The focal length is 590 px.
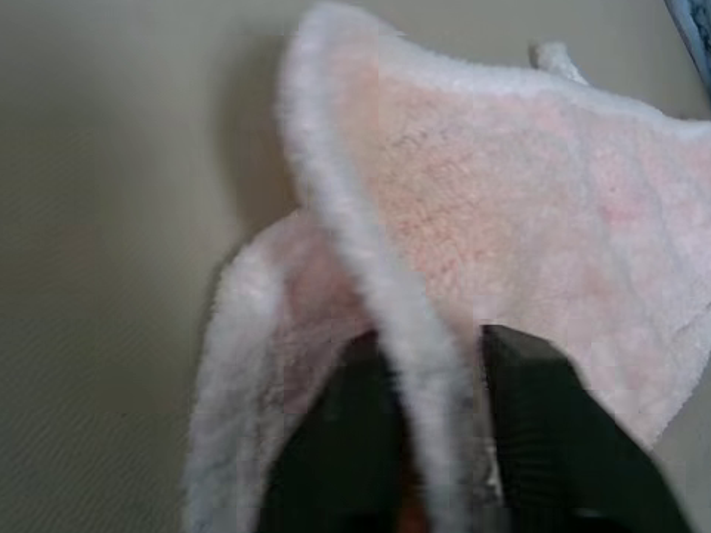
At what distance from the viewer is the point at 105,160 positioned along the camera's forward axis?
0.315ft

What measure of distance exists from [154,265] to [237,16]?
0.197 feet

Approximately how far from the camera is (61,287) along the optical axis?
0.085 m

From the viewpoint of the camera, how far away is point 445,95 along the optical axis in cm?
12.3

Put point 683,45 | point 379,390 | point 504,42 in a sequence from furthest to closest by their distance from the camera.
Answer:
point 683,45 > point 504,42 > point 379,390

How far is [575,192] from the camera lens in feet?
0.462

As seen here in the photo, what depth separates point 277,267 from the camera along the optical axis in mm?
97

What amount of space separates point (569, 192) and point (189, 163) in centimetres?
8.7

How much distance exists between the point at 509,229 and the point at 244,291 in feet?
0.188

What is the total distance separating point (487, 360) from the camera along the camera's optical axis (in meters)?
0.086

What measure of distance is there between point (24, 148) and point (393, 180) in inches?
2.37

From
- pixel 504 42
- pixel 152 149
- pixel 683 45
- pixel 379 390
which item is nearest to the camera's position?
pixel 379 390

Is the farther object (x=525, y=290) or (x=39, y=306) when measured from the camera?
(x=525, y=290)

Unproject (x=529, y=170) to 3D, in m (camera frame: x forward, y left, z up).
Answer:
(0.131, -0.039, 0.022)

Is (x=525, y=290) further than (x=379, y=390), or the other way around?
(x=525, y=290)

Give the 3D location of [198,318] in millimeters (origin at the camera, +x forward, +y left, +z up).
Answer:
(95, 25, -8)

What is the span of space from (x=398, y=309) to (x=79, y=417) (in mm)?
47

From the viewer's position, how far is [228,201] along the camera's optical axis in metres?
0.107

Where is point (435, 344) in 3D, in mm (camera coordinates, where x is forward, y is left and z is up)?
(84, -12, -12)

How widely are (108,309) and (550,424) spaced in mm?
65

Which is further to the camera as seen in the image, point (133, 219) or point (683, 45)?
point (683, 45)

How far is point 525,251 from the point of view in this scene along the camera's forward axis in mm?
122

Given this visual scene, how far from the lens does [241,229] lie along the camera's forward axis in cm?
10.6
